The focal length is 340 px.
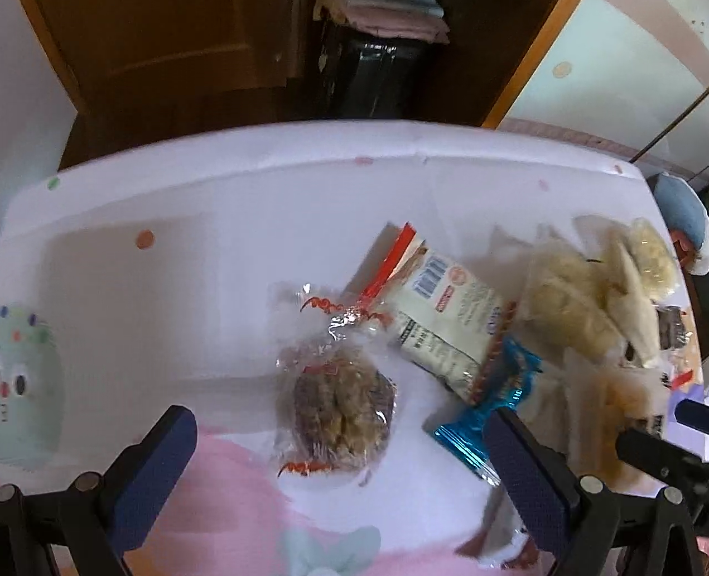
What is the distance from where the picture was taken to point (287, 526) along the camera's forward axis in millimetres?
144

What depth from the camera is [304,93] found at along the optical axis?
1.077 m

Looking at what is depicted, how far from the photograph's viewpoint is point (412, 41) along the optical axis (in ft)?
2.204

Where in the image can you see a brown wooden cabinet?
(171, 18)

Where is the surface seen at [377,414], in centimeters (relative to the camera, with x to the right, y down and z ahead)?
(1.1, 5.7, 14.8)

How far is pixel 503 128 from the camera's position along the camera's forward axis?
727mm

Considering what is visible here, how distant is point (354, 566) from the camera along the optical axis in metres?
0.141

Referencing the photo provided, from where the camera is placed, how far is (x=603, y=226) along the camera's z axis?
24.3 centimetres

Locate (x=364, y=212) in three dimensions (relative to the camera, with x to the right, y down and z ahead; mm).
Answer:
(6, -45, 205)

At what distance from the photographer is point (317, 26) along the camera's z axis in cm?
85.1

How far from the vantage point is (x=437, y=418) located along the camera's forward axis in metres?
0.173

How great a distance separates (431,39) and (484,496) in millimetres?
896

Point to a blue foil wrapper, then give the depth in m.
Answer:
(470, 430), 0.163 m

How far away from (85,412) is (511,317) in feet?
0.839

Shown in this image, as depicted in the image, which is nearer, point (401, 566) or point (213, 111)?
point (401, 566)

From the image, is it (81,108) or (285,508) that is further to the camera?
(81,108)

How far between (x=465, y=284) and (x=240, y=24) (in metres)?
1.113

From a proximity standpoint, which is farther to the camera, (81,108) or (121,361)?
(81,108)

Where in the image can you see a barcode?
[430,277]

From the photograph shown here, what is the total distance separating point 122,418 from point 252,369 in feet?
0.271
